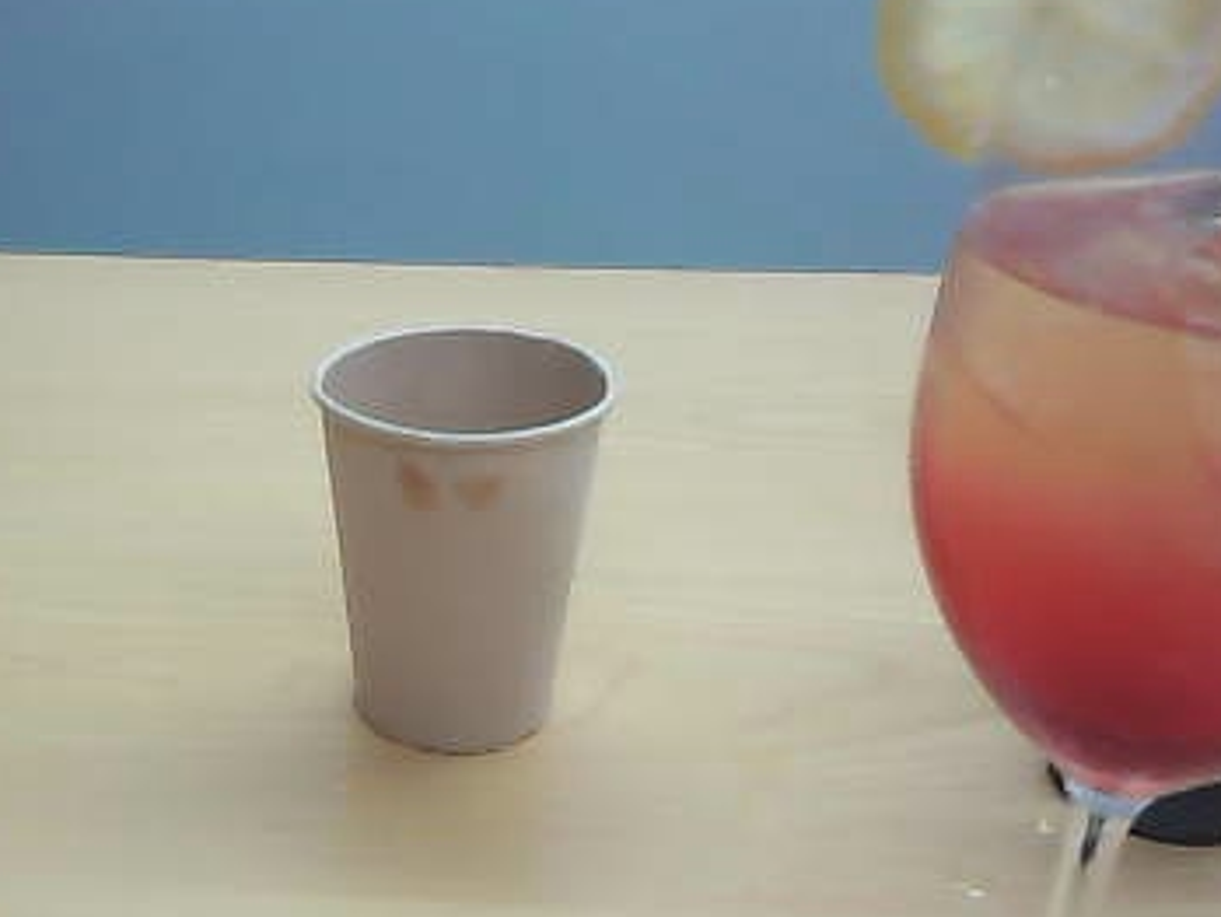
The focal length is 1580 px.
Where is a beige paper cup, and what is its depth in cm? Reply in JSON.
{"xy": [467, 565], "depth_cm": 37.8}
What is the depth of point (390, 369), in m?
0.42
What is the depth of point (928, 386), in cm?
22.4
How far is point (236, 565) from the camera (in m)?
0.50
